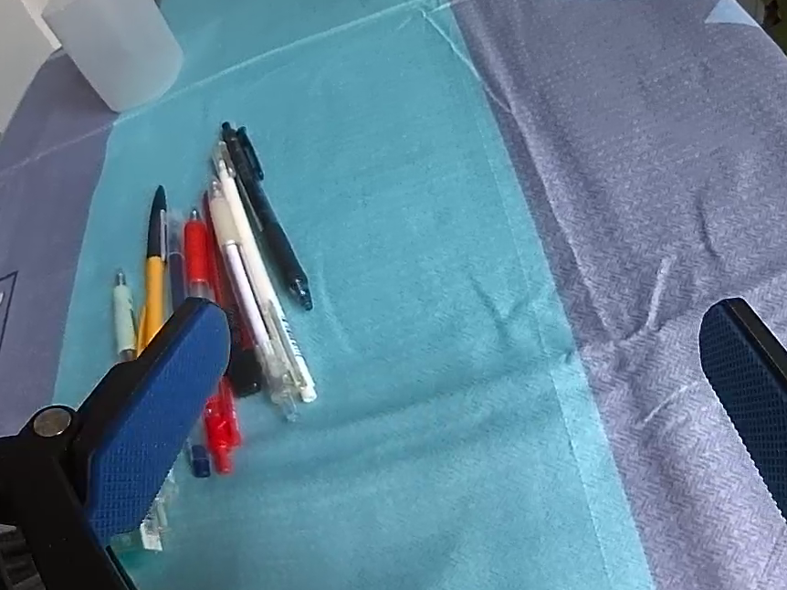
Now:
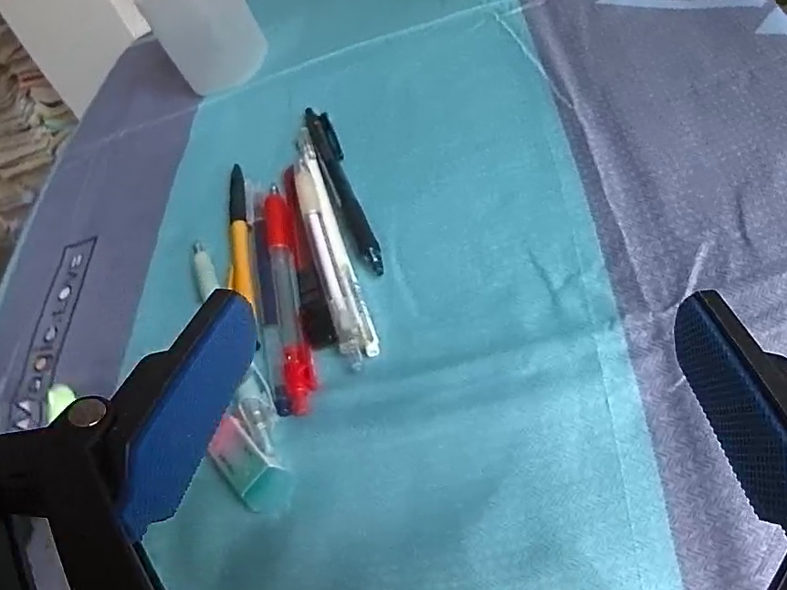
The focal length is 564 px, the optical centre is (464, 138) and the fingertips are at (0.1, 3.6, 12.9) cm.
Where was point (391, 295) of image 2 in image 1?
[322, 332]
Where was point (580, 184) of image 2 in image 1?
[522, 197]
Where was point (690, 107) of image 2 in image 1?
[640, 105]
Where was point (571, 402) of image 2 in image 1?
[531, 446]
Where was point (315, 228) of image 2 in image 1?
[234, 261]
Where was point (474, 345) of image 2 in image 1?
[417, 387]
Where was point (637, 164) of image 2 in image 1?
[585, 172]
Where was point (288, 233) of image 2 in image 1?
[208, 266]
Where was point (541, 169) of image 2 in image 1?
[479, 181]
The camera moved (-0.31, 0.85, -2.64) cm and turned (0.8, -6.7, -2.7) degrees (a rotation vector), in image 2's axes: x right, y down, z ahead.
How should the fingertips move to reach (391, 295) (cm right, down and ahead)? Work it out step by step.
Match in image 1: (322, 332)
Lens distortion: too large to triangulate
Estimated depth ≈ 23.9 cm
Right of the camera ≈ -3.2 cm
Down from the camera ≈ 6.9 cm
From the fingertips = (right, down, depth) - fingertips = (-3.2, 6.9, 23.9) - (0.1, 3.6, 12.9) = (-3.3, 3.3, 11.0) cm
Between the fingers? no
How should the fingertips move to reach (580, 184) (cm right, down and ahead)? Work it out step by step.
Match in image 1: (522, 197)
Lens distortion: small
Without the rotation = (522, 197) rotated by (-0.8, 6.7, 2.7) degrees = (587, 210)
Parallax in y = 210 - 184 = 26 px
Pixels from centre = 210 - 138 = 72 px
Depth = (focal length · move down - pixels from centre · move ahead) / parallax = (564 · 0.85 - 72 · (-2.64)) / 26 = (479.4 - (-190.08)) / 26 = 669.48 / 26 = 25.7 cm
Right of the camera = (x - centre x) · depth / focal length = (580 - 464) · 25.7 / 564 = 5.3 cm
Down from the camera = (y - centre y) · depth / focal length = (184 - 138) · 25.7 / 564 = 2.1 cm
From the fingertips = (right, down, depth) - fingertips = (5.3, 2.1, 25.7) - (0.1, 3.6, 12.9) = (5.2, -1.5, 12.8) cm
Between the fingers? no
